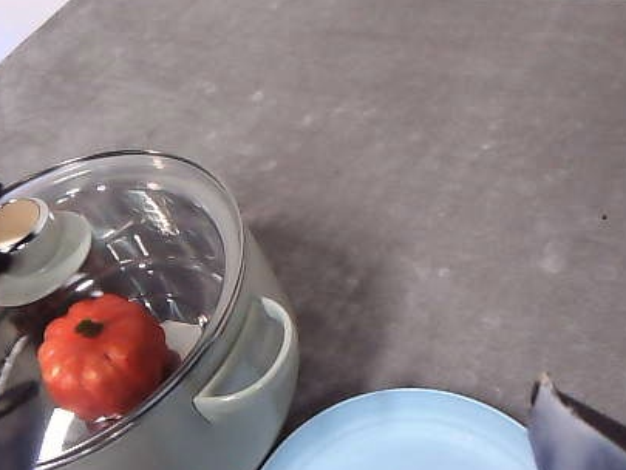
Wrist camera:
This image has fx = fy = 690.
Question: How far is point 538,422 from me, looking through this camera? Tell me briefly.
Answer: Approximately 127 mm.

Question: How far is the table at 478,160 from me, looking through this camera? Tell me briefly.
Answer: Approximately 595 mm.

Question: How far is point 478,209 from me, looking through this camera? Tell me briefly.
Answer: Approximately 559 mm.

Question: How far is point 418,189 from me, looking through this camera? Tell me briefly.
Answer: Approximately 590 mm.

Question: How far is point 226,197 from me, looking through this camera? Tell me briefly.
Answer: Approximately 436 mm.

